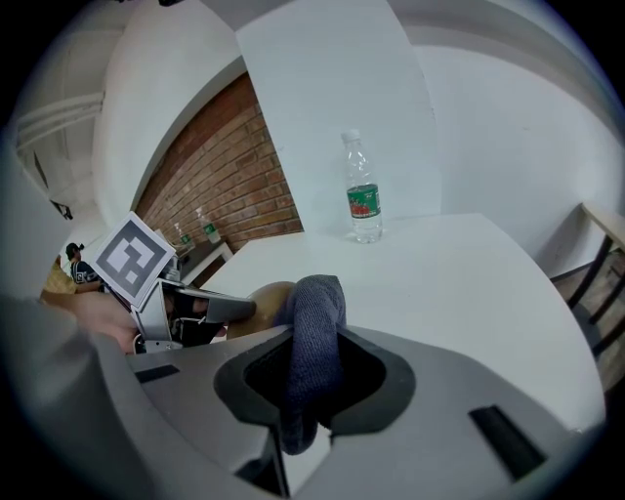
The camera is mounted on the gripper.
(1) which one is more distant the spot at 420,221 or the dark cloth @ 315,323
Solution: spot at 420,221
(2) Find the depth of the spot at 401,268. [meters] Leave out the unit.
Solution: 0.224
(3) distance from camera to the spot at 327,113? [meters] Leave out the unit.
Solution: 0.269
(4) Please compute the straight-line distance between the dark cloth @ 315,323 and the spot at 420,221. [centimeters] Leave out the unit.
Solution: 36.8
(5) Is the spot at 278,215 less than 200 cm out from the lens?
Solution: yes
